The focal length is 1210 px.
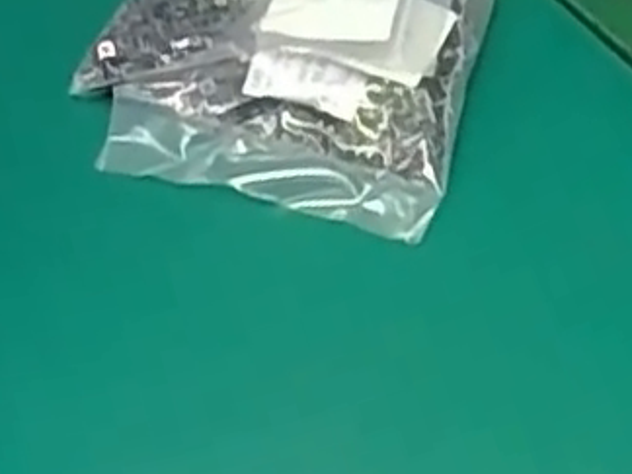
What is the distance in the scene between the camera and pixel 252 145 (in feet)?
1.484

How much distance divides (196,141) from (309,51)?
5.5cm

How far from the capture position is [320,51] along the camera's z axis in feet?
1.495

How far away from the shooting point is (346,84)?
0.454m

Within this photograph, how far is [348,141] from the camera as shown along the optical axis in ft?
1.476

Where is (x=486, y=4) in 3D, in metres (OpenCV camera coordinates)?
(0.074, -0.100, 0.518)

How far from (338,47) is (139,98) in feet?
0.263

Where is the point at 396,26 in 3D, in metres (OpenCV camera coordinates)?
(0.031, -0.081, 0.461)

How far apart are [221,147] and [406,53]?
0.078 meters

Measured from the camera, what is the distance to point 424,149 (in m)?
0.438

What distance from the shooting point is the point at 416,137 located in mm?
450

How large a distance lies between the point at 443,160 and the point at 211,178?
87mm

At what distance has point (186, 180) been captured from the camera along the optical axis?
1.482ft

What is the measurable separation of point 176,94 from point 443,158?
0.106 metres

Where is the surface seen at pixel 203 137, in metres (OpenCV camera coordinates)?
(-0.042, -0.038, 0.458)

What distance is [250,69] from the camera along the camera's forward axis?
46.1 centimetres

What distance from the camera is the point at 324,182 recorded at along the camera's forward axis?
443mm
